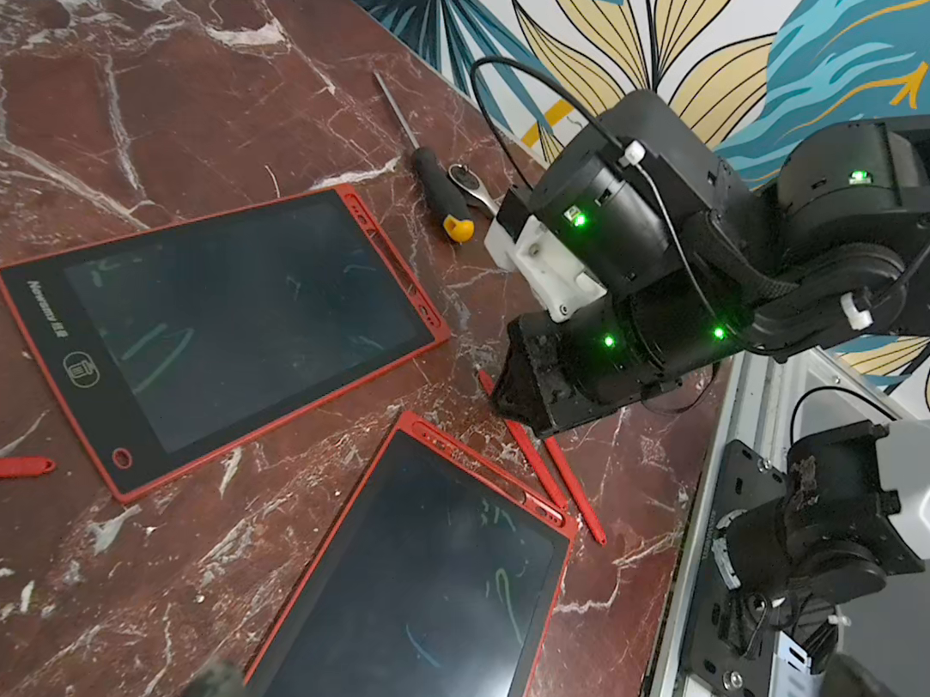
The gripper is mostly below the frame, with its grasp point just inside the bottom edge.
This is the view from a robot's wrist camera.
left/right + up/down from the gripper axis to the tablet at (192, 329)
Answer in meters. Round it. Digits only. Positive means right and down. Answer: -0.20, 0.06
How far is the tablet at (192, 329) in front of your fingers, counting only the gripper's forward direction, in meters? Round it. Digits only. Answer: 0.25
